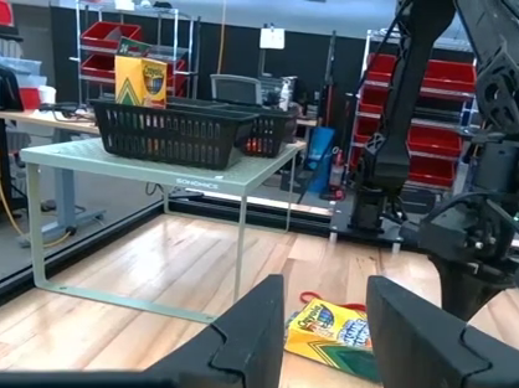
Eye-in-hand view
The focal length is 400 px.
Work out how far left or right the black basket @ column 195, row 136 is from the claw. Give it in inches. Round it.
Maybe 4 inches left.
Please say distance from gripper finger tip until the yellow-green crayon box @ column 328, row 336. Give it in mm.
The yellow-green crayon box @ column 328, row 336 is 281 millimeters away.
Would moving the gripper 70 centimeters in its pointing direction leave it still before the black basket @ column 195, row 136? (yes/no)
no
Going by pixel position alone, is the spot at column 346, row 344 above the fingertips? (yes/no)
No.
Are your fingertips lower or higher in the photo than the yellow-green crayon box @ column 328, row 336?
In the photo, the fingertips appear higher than the yellow-green crayon box @ column 328, row 336.
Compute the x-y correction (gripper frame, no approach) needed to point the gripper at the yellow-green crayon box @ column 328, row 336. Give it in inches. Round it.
You'd move 1 inch right and 7 inches down.
